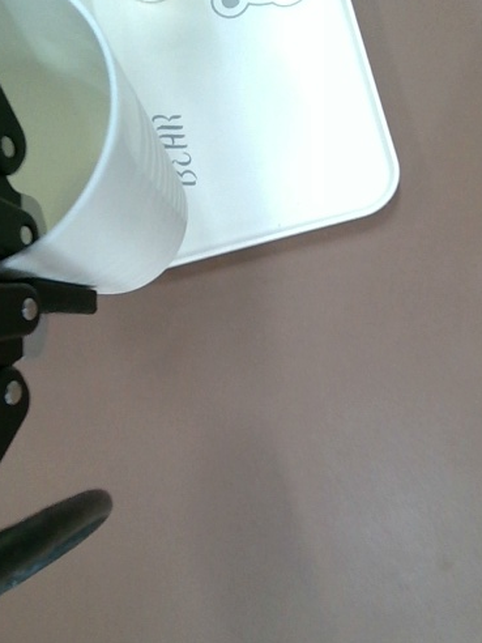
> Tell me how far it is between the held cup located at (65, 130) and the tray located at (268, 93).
About 245 mm, straight-line.
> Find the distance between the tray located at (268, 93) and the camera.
The tray located at (268, 93) sits about 388 mm away.
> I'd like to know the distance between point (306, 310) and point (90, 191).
About 266 mm, straight-line.
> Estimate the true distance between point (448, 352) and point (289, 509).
Close to 159 mm.
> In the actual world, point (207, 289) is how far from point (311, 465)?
Approximately 150 mm.
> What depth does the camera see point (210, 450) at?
The depth is 372 mm.
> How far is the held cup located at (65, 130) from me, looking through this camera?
The depth is 185 mm.
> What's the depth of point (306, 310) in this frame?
Approximately 371 mm.
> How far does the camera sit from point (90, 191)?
Roughly 119 mm.
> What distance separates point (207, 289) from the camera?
384 mm or so.
